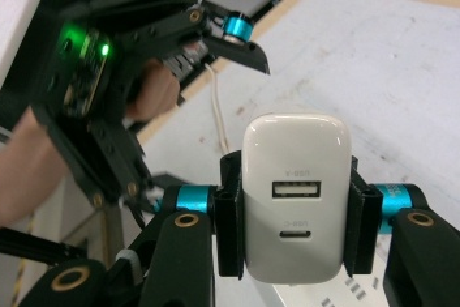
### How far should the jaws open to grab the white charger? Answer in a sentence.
I'd put it at 3.0 centimeters.

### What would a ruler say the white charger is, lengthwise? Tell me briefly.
About 5.2 centimeters, I think.

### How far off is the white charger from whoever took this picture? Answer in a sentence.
I'd estimate 8.1 centimeters.

